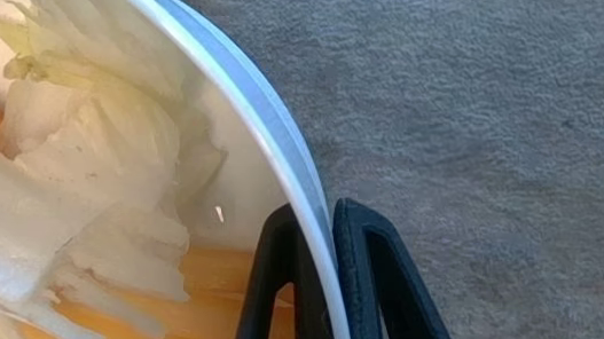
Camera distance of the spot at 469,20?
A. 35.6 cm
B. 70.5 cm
B

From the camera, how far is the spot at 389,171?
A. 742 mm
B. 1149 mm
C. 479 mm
A

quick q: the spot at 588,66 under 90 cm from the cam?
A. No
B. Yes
B

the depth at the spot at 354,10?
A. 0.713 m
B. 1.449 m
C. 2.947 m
A

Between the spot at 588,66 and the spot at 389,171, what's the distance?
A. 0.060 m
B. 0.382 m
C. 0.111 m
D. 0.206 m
D

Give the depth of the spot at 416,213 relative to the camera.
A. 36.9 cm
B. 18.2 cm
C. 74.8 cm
C

